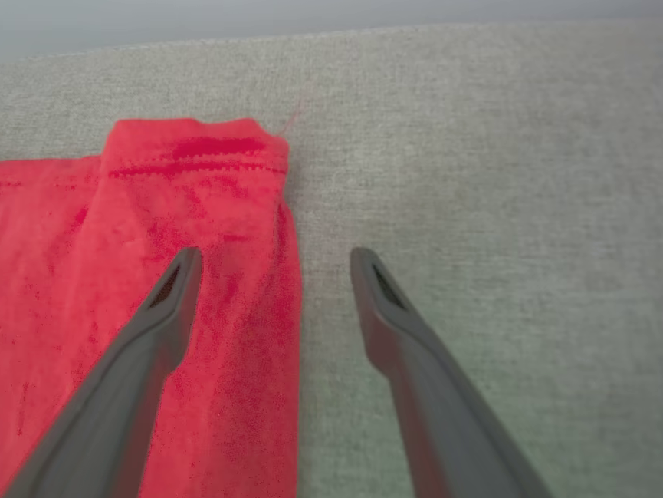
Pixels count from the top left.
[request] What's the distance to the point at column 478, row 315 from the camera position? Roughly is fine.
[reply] Estimated at 13 cm.
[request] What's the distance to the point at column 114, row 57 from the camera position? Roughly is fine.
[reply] Estimated at 17 cm.
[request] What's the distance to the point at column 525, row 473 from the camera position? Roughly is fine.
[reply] Estimated at 6 cm.
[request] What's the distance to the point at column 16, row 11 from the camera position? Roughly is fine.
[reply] Estimated at 26 cm.
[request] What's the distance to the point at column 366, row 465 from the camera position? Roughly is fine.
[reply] Estimated at 12 cm.
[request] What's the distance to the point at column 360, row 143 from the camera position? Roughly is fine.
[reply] Estimated at 15 cm.
